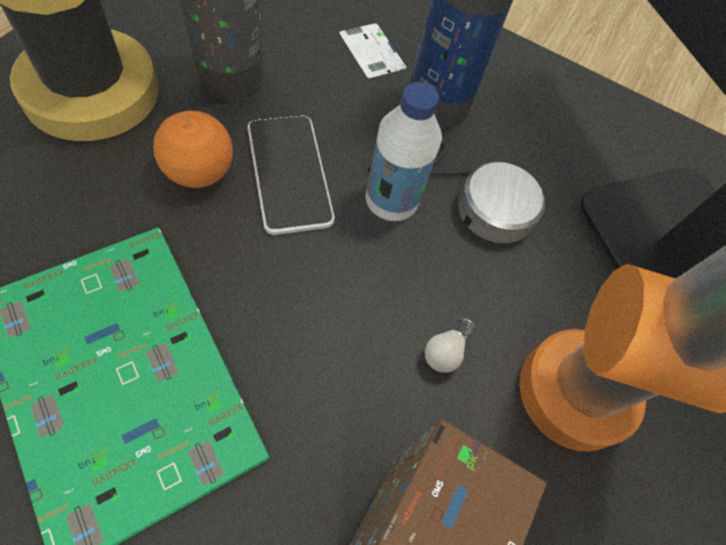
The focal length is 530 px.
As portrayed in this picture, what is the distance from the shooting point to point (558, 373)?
0.458 metres

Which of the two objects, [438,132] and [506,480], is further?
[438,132]

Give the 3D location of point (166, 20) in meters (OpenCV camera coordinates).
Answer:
(-0.241, -0.309, 0.653)

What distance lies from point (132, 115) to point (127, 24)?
0.543ft

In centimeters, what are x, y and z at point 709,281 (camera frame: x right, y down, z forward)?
(18.8, 0.5, 29.0)

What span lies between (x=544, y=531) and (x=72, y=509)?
364mm

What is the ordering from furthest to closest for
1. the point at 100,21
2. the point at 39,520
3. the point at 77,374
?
the point at 100,21 → the point at 77,374 → the point at 39,520

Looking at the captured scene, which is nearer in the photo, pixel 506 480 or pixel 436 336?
pixel 506 480

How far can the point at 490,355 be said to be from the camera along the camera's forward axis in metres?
0.498

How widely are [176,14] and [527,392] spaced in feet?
1.962

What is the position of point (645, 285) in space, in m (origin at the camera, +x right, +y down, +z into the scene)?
(0.176, 0.008, 0.332)

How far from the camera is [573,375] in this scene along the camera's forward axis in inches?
16.97

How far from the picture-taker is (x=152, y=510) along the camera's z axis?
15.59 inches

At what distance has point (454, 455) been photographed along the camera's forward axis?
0.956ft

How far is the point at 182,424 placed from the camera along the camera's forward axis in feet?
1.399

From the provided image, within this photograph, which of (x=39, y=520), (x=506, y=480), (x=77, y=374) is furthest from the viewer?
(x=77, y=374)

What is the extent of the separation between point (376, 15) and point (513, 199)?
1.105 feet

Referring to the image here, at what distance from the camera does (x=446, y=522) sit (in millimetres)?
275

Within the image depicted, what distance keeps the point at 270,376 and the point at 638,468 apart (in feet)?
1.085

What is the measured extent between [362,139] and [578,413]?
359 mm

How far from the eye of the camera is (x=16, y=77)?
0.541 m

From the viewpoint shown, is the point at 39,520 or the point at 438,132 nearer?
the point at 39,520

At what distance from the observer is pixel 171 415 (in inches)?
16.88
